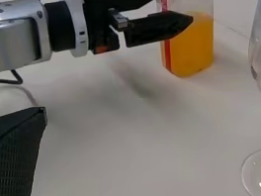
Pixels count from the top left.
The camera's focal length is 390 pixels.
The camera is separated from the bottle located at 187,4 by 0.395 metres.
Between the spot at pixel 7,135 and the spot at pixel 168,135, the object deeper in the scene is the spot at pixel 168,135.
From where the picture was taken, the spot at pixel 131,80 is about 0.435 metres away.
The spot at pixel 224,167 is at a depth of 0.329 metres.
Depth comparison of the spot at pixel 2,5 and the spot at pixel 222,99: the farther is the spot at pixel 222,99.
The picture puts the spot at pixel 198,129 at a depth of 0.367 metres.
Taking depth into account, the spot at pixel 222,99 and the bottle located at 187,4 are 0.104 metres apart.
